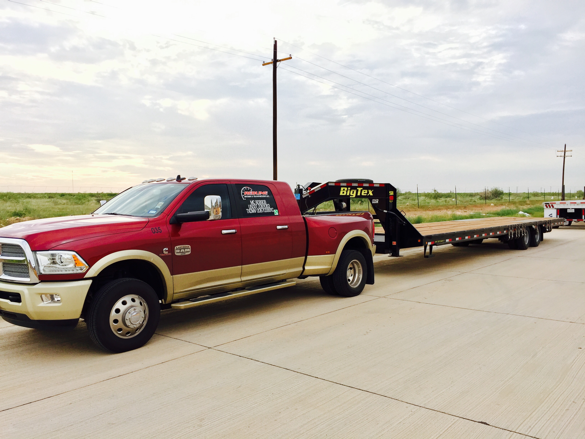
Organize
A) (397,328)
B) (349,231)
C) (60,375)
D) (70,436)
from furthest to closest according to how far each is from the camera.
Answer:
(349,231)
(397,328)
(60,375)
(70,436)

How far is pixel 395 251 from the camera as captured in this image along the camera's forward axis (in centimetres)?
1037

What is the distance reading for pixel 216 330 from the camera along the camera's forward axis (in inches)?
247

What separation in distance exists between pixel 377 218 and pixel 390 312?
367cm

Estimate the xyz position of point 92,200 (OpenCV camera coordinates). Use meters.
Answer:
(-22.59, -2.12, 54.81)

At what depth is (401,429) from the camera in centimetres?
352

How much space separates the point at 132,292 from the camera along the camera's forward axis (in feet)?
17.5

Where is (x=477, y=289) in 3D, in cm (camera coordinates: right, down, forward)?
(341, 129, 893)

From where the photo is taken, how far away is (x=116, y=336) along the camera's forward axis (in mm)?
5246

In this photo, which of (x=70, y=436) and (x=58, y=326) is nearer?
(x=70, y=436)

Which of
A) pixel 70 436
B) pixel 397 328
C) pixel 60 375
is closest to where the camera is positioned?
pixel 70 436

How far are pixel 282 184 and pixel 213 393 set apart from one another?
13.3 ft

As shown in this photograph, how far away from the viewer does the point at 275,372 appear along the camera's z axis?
15.3 feet

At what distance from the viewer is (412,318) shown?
6.75m

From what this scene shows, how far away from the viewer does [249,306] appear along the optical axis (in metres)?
7.73

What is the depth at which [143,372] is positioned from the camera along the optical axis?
15.6ft

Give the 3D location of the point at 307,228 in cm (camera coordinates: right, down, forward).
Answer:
(23, 14, 760)

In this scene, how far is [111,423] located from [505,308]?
591cm

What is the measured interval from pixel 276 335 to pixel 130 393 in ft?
6.97

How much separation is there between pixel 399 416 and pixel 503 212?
117 feet

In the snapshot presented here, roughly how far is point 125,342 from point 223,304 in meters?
2.73

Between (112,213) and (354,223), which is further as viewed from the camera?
(354,223)
